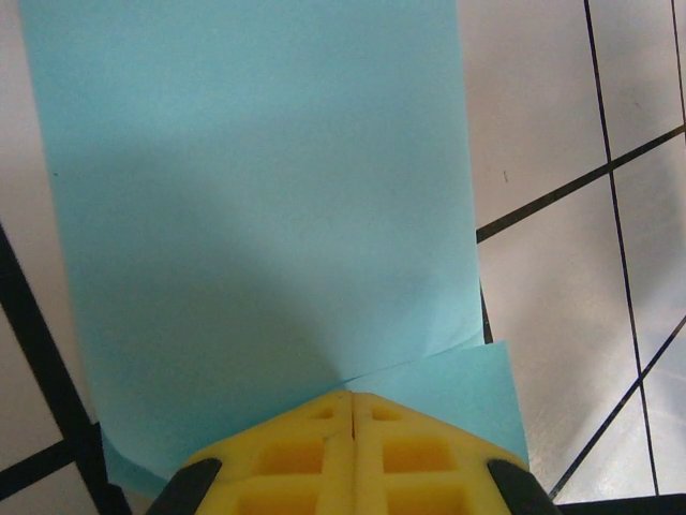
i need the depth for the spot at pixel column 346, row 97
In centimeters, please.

9.5 centimeters

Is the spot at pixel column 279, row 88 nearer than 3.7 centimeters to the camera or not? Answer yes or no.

No

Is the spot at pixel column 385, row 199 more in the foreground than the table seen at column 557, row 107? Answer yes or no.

Yes

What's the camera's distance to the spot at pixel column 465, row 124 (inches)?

4.7 inches

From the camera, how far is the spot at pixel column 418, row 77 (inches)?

4.3 inches

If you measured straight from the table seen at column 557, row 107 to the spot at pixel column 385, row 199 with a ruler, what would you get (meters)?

0.091 meters

